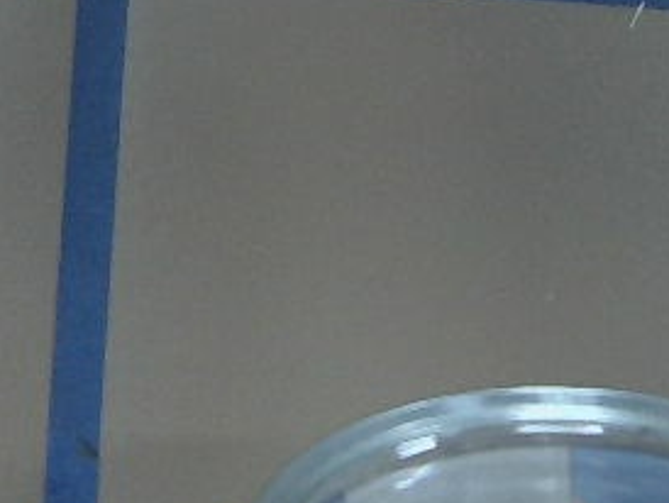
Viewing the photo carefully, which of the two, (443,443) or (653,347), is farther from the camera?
(653,347)

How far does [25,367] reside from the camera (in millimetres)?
229

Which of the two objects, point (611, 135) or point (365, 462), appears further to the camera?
point (611, 135)

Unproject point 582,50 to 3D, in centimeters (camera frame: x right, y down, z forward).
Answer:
(5.2, -4.2, 23.1)

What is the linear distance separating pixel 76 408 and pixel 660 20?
142 mm

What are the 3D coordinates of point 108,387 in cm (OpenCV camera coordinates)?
(-4.4, 2.6, 23.0)

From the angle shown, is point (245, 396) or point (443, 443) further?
point (245, 396)

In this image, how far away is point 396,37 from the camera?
9.02 inches

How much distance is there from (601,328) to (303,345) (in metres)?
0.062

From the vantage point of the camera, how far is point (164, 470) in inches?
9.14

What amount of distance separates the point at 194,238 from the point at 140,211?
0.012 metres

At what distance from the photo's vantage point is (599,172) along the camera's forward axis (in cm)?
23.3

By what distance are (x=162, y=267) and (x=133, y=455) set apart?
0.037m

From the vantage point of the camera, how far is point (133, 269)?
0.753ft

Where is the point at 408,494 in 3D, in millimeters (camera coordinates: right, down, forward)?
(11, 35, 169)

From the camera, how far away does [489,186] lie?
0.232 metres

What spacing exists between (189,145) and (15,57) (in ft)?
0.122

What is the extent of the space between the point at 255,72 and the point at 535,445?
0.322ft

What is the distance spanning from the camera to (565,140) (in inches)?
9.14

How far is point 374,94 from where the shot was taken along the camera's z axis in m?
0.230

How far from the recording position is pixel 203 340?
0.231 m
